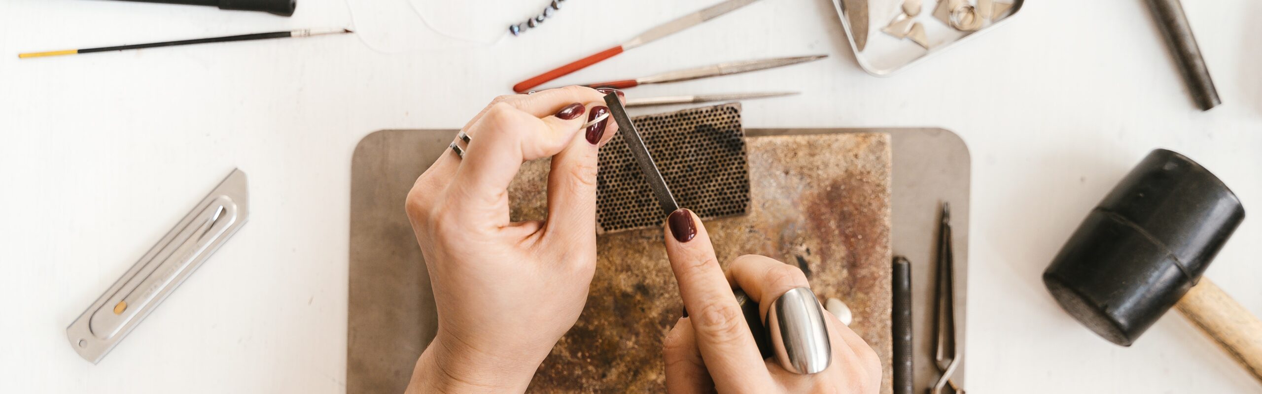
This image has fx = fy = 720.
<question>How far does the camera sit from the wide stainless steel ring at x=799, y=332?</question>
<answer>0.270 meters, roughly.</answer>
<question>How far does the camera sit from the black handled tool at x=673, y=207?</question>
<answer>0.300 meters, roughly.</answer>
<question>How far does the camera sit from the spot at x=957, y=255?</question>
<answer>0.393 meters, roughly.</answer>
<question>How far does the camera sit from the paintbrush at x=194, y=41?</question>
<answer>0.410 meters, roughly.</answer>
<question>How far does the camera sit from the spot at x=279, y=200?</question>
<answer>0.410 meters, roughly.</answer>
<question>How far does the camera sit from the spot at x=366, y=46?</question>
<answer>0.410 meters, roughly.</answer>
